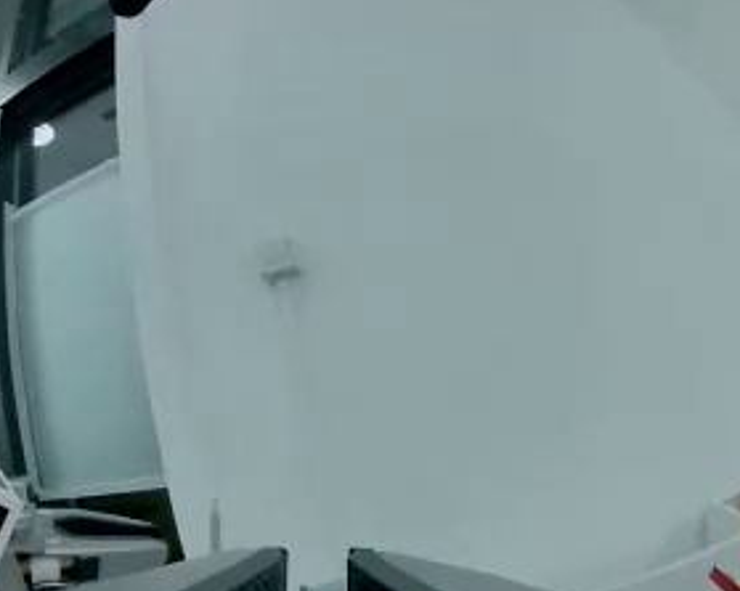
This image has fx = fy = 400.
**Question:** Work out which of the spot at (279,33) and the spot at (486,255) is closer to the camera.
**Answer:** The spot at (486,255)

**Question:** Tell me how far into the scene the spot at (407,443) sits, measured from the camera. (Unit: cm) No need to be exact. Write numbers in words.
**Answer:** Seventy-seven centimetres

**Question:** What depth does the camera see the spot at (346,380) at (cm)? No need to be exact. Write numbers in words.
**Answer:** Eighty centimetres

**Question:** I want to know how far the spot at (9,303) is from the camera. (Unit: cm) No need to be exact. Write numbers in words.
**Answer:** One hundred twenty-nine centimetres

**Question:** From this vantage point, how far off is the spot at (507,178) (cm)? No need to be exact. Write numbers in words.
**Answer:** Eighty-six centimetres

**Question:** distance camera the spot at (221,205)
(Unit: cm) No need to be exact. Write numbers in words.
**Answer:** Ninety-one centimetres

